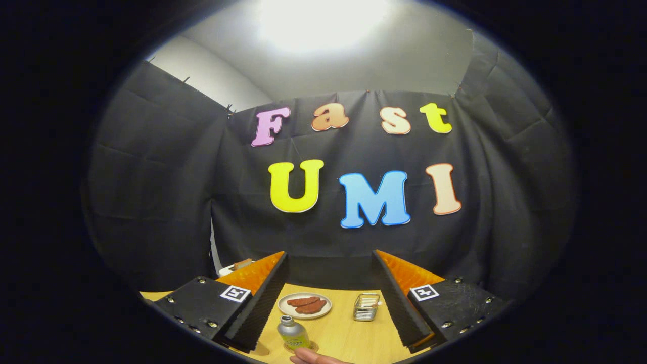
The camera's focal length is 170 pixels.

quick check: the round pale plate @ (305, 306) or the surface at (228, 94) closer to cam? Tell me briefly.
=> The round pale plate @ (305, 306) is nearer the lens.
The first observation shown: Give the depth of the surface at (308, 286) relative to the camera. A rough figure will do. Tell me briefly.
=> 702mm from the camera.
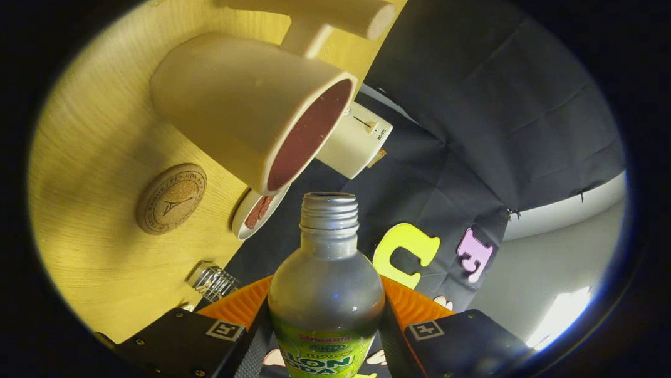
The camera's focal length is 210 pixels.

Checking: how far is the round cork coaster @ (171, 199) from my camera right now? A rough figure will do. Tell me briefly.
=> The round cork coaster @ (171, 199) sits about 147mm away.
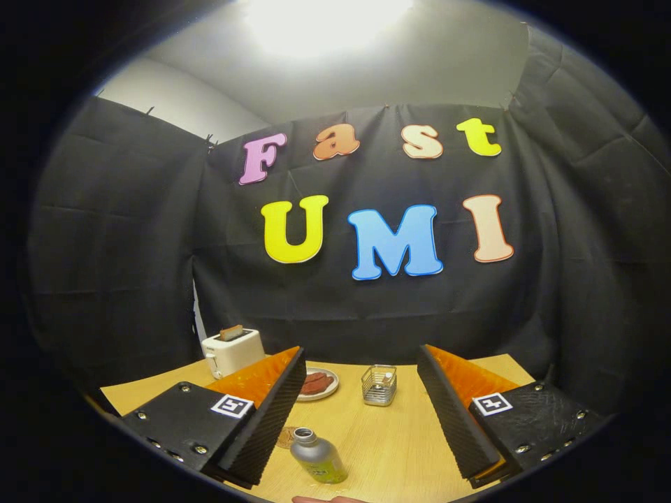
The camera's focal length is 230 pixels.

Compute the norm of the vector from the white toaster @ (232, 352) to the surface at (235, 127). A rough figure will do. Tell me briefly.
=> Looks like 2321mm.
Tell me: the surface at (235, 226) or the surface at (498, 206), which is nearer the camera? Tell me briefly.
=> The surface at (498, 206) is nearer the lens.
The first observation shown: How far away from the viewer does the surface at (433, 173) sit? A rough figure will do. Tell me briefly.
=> Maybe 710mm.
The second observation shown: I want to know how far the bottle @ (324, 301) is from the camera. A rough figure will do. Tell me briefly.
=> 80mm.
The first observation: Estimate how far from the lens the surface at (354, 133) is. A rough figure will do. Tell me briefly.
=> It's roughly 843mm from the lens.
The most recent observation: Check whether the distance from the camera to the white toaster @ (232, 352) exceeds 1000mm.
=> no
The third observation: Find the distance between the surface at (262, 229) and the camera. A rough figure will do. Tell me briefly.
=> The depth is 978mm.
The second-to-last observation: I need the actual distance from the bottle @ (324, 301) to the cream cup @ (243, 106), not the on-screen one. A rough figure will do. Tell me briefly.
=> My estimate is 97mm.
